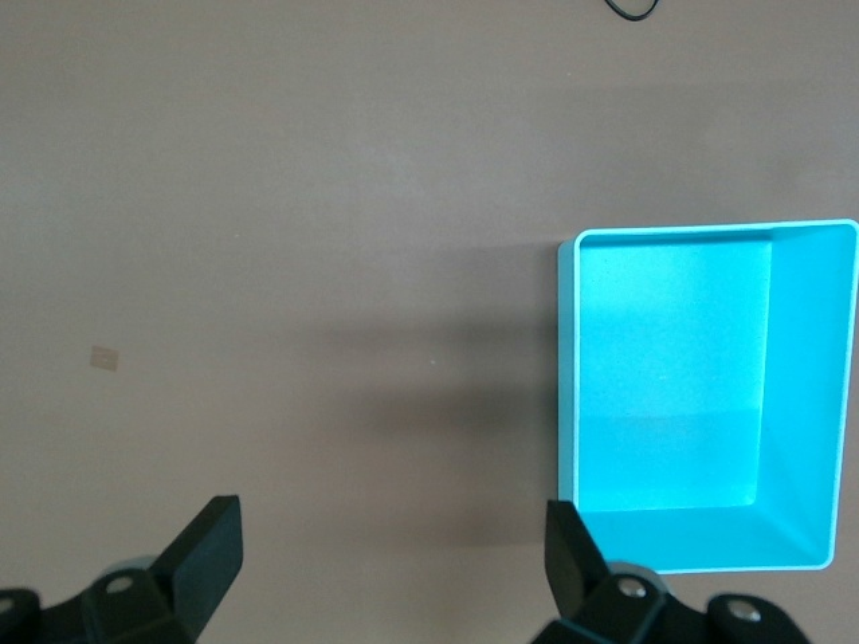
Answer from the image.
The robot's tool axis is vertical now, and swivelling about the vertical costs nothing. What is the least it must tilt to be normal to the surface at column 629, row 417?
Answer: About 1 deg.
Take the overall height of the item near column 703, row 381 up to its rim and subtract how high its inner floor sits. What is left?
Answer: About 10.1 cm.
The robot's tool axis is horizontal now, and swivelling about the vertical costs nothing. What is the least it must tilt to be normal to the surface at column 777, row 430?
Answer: About 1 deg.
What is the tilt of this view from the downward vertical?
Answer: About 9 deg.
